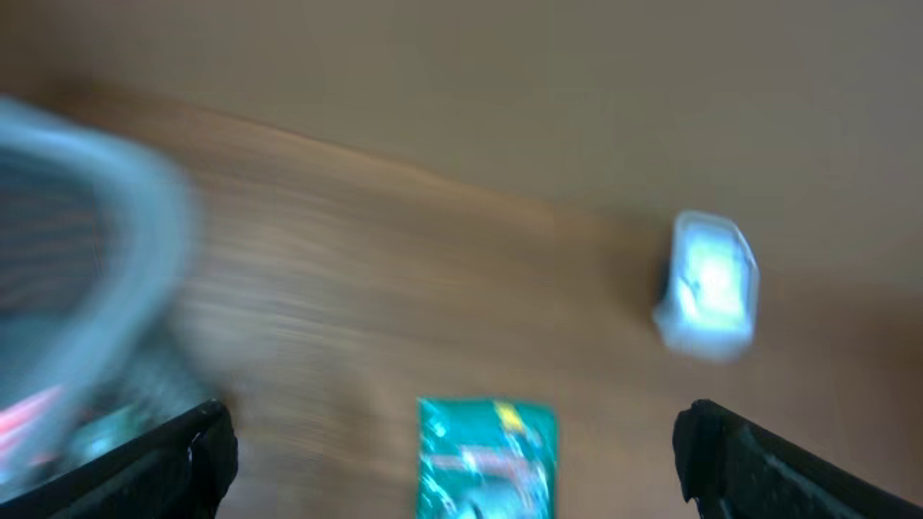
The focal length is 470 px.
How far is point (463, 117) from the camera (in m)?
0.55
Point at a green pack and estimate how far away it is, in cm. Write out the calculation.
Location: (488, 438)
Endpoints: (420, 459), (555, 459)
Apparent size = 555 - 420 = 135 px
True size ~ 13.5 cm
Depth = focal length * true size / apparent size = 470 * 13.5 / 135 = 47.0 cm
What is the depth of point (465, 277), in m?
0.56
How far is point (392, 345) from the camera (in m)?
0.51
